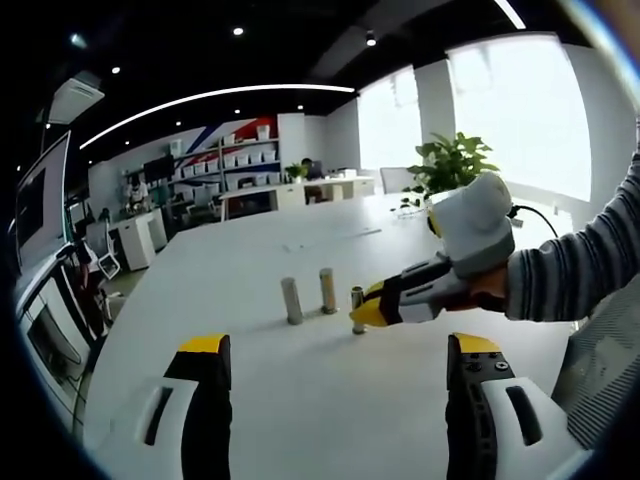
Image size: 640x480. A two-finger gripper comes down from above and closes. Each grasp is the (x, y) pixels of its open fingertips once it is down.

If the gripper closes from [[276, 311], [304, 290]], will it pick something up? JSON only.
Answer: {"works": true}

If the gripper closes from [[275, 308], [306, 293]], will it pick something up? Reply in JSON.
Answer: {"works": true}

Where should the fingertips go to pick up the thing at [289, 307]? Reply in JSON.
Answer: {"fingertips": [[277, 303], [306, 298]]}

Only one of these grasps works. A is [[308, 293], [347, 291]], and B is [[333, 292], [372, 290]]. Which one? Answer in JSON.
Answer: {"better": "A", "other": "finger_hits_object"}

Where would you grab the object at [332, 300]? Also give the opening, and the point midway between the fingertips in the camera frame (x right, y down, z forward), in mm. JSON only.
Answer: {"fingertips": [[313, 292], [341, 289]], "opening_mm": 39, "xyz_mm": [-8, 64, 291]}

